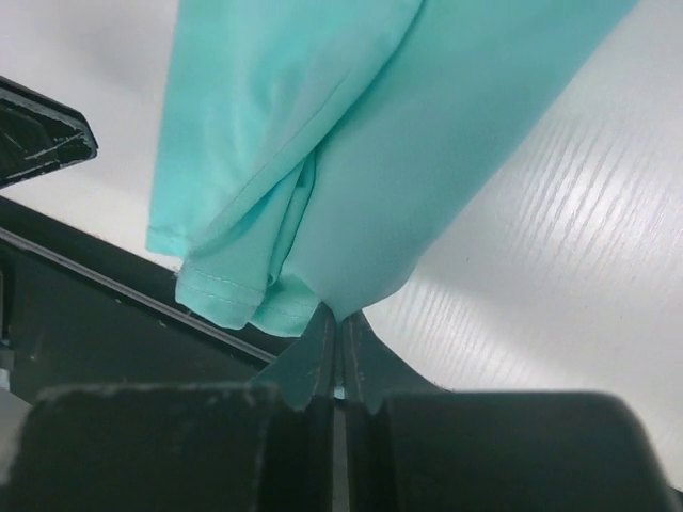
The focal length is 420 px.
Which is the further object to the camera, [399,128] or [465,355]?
[465,355]

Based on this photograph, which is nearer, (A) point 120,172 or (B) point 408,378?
(B) point 408,378

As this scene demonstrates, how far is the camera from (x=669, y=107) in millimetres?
186

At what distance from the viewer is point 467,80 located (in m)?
0.176

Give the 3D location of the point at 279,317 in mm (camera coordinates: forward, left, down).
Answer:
(184, 28, 24)

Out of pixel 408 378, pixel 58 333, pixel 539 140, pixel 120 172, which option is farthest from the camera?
pixel 58 333

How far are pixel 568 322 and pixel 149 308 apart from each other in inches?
10.41

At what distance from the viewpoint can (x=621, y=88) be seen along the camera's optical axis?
189mm

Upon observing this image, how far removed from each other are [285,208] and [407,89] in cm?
7.4

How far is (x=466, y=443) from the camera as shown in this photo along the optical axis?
30 mm

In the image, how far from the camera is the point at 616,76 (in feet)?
0.616

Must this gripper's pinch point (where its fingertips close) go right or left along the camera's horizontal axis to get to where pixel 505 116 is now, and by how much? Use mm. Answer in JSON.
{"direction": "right", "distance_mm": 74}

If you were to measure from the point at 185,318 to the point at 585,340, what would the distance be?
24.7 cm

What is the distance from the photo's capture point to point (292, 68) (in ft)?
0.674

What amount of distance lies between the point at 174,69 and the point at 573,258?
247 millimetres

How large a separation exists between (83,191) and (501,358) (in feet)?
0.961

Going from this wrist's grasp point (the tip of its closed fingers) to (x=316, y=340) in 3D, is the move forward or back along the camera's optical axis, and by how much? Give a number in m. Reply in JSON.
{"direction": "back", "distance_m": 0.045}

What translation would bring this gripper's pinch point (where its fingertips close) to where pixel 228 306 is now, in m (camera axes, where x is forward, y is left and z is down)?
(0.031, 0.048, 0.002)

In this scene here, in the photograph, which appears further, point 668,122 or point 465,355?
point 465,355

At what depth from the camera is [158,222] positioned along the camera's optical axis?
0.886 feet

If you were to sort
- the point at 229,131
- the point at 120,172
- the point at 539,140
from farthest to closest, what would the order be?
the point at 120,172
the point at 229,131
the point at 539,140

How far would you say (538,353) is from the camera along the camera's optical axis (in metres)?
0.226

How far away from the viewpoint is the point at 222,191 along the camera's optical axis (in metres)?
0.247

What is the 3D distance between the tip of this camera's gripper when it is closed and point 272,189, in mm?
55

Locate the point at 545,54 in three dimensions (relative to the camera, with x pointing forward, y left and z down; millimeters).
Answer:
(178, -88, -90)

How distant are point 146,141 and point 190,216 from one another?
56 millimetres

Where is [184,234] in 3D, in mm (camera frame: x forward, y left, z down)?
(265, 101, -18)
